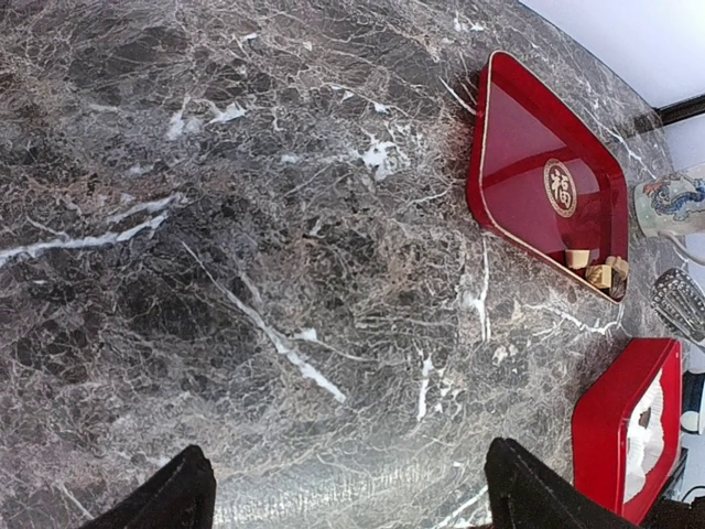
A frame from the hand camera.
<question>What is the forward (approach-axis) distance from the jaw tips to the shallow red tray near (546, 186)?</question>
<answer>232mm</answer>
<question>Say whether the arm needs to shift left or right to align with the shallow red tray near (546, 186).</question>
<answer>right</answer>
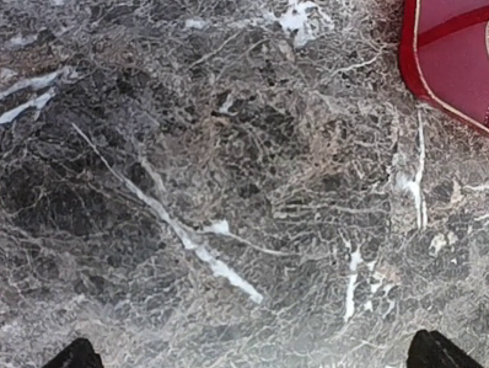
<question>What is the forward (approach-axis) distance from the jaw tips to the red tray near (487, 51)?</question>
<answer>220mm</answer>
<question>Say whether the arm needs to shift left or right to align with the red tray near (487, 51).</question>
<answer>right</answer>
